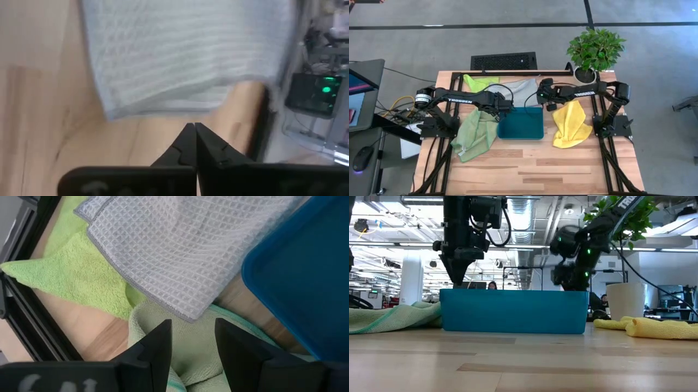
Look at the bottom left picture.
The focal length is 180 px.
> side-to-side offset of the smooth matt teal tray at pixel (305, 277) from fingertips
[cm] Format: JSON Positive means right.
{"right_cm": 12}
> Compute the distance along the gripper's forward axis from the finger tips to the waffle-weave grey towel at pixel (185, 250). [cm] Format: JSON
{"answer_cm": 11}
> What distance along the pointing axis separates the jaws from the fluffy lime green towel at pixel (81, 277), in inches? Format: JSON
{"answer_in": 6}
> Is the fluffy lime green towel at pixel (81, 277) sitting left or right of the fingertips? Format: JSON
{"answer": "left"}
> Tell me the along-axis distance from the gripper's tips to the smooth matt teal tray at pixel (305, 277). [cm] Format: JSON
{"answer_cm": 7}
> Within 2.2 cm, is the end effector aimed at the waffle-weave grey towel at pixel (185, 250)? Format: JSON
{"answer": false}
